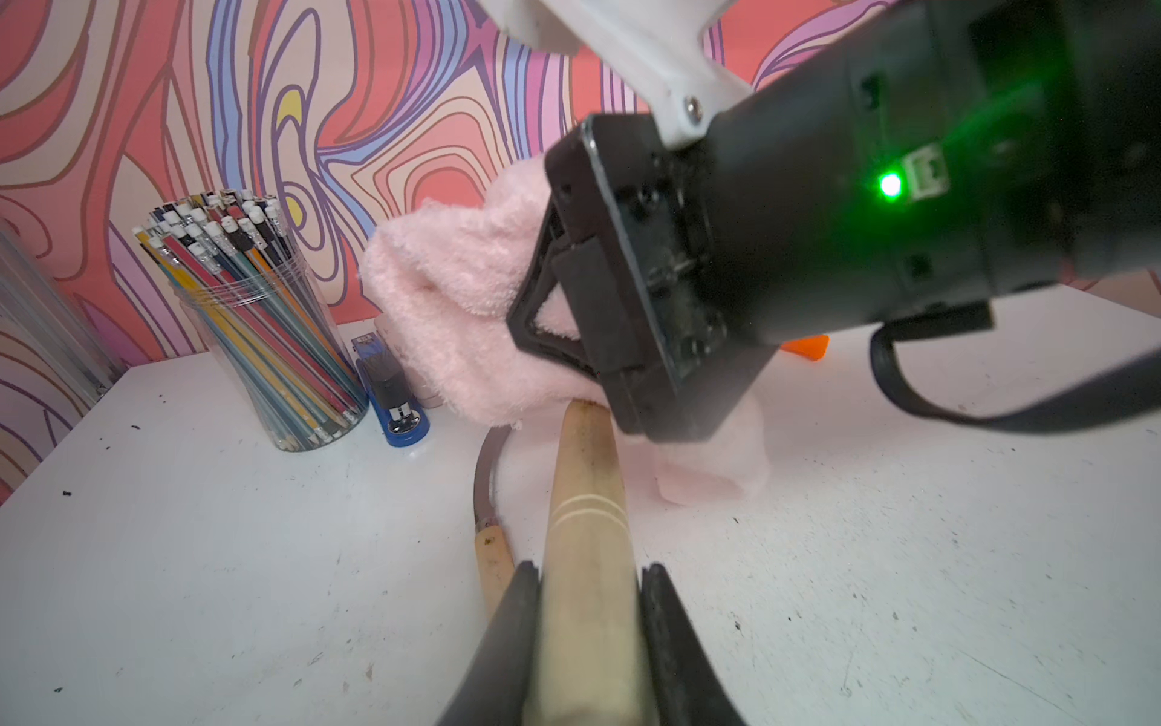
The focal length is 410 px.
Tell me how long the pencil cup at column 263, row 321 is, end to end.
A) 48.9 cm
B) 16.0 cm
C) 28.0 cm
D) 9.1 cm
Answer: B)
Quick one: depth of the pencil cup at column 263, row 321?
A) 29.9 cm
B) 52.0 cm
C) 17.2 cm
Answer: A)
